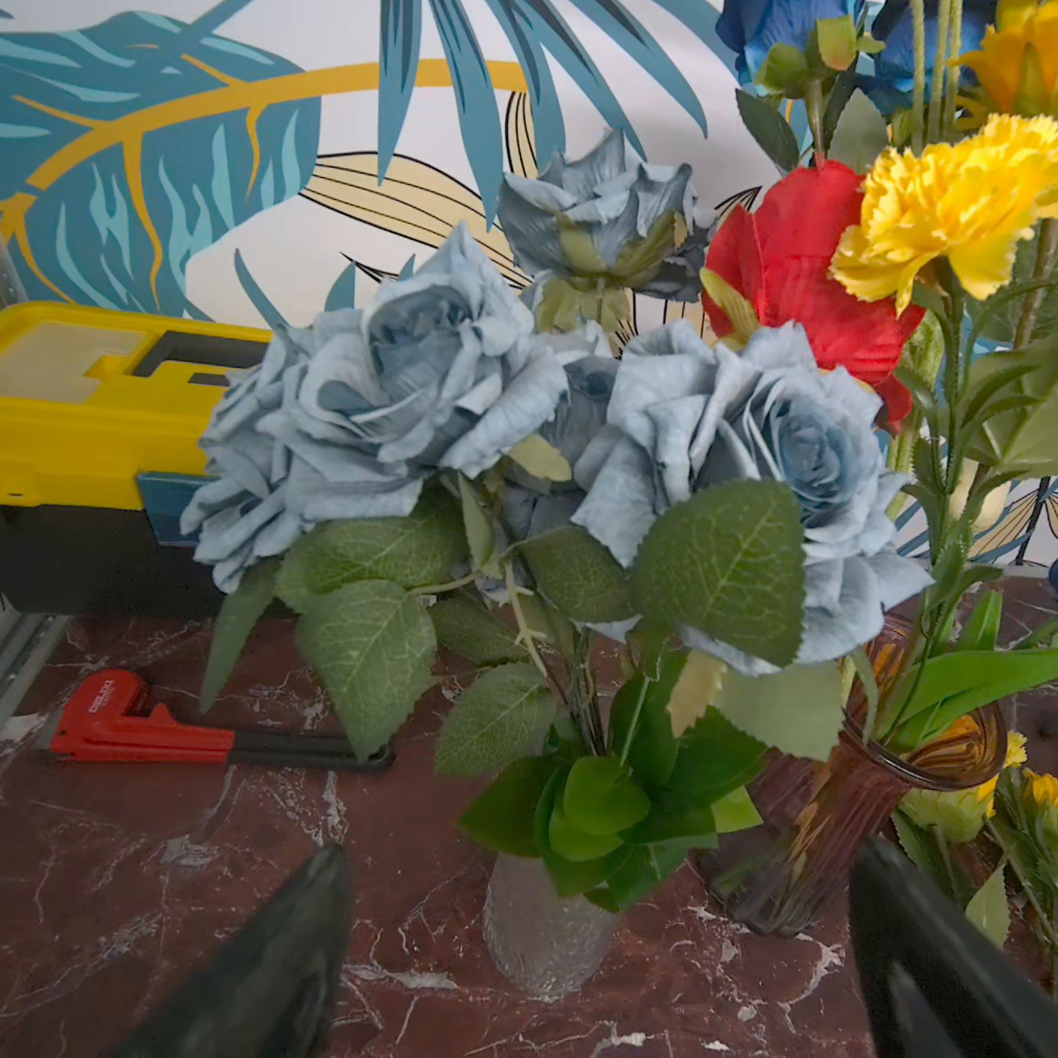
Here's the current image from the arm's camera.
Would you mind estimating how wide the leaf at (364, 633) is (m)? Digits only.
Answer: 0.032
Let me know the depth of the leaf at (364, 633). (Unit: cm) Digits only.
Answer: 15.8
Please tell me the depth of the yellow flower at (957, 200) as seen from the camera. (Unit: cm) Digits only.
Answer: 15.6
